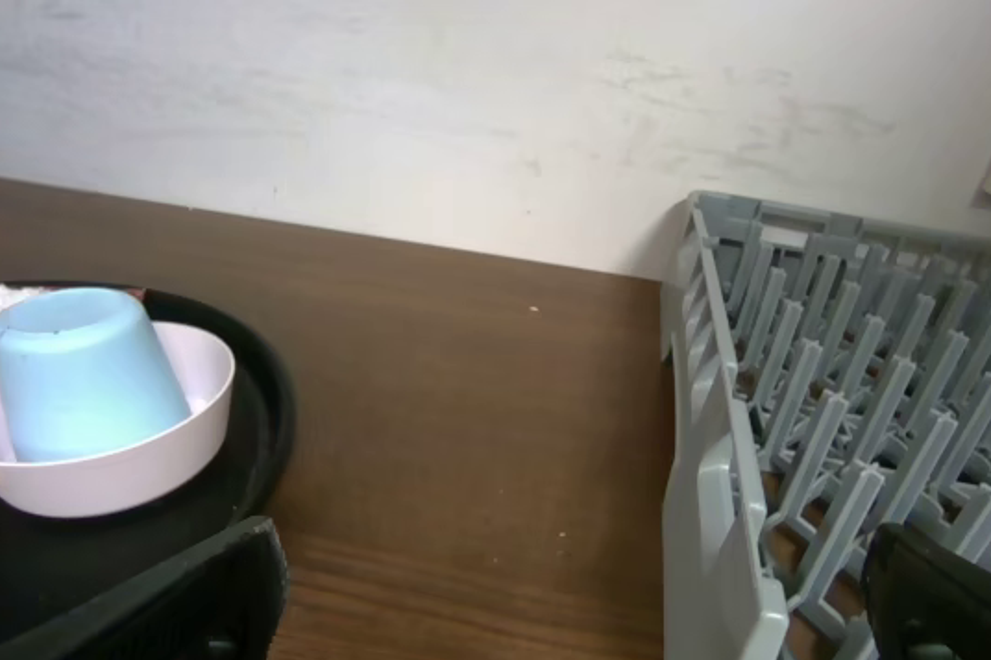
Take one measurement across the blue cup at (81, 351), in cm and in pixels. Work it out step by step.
True size ≈ 7.6 cm
Endpoints: (66, 290), (107, 452)
Size in the image = √((107 − 66)² + (452 − 290)²) = 167 px
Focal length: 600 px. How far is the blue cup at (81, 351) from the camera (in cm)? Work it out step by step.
Depth = focal length × true size ÷ size in the image = 600 × 7.6 ÷ 167 = 27.3 cm
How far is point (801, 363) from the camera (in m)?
0.339
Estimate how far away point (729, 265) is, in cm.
55.6
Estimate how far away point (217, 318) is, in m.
0.411
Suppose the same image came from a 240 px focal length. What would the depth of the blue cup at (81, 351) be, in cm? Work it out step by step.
Depth = focal length × true size ÷ size in the image = 240 × 7.6 ÷ 167 = 10.9 cm
